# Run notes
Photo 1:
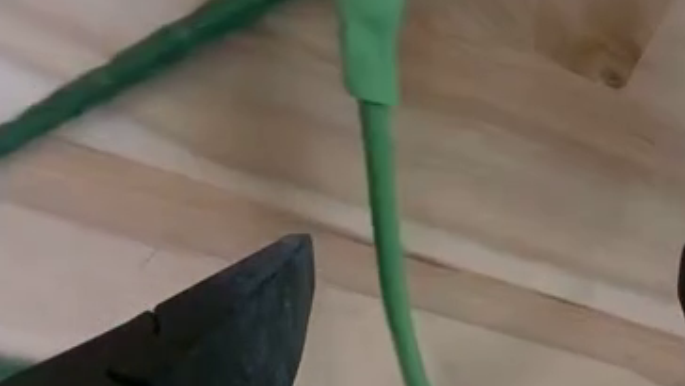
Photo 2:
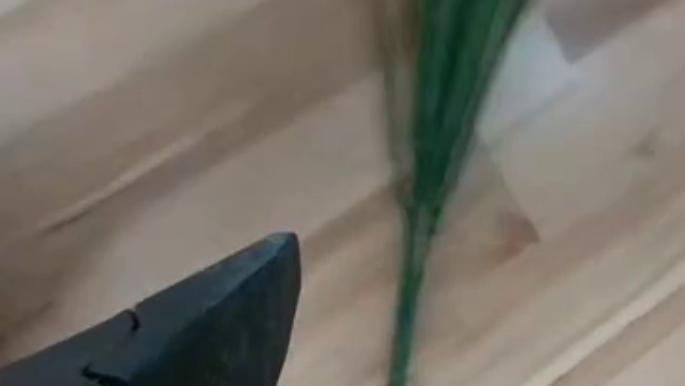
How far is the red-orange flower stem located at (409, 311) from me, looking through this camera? approx. 194 mm
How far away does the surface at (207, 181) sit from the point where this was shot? approx. 189 mm
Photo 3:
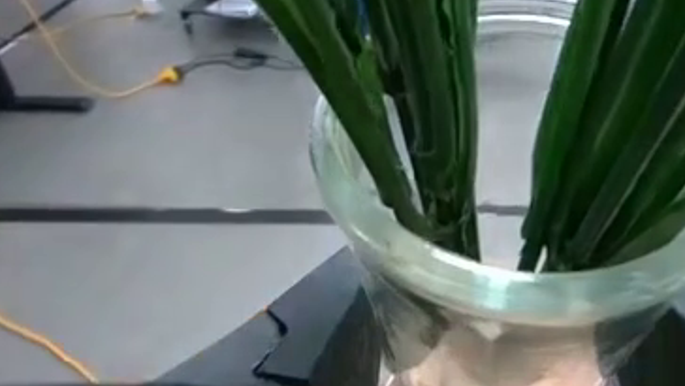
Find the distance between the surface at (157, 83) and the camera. approx. 2912 mm
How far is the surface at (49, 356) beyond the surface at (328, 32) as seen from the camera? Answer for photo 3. approx. 1674 mm
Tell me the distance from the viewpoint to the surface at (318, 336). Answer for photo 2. approx. 193 mm
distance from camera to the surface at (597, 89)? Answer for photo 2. approx. 193 mm
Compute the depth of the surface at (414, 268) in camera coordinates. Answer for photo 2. approx. 193 mm
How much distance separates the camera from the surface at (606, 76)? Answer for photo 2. approx. 193 mm
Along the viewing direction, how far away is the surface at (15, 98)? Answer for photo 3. approx. 2754 mm
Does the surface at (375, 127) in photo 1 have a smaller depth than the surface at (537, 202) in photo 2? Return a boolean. true
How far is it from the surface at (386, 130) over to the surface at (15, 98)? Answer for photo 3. approx. 3018 mm
